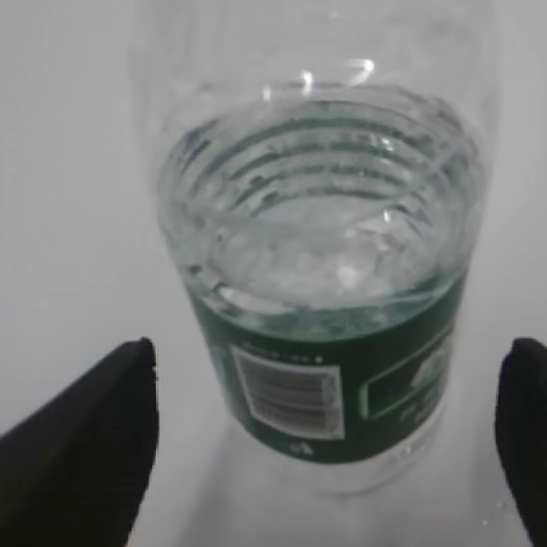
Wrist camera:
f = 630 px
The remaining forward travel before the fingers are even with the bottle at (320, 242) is 10.4cm.
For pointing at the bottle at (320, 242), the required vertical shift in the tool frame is down.
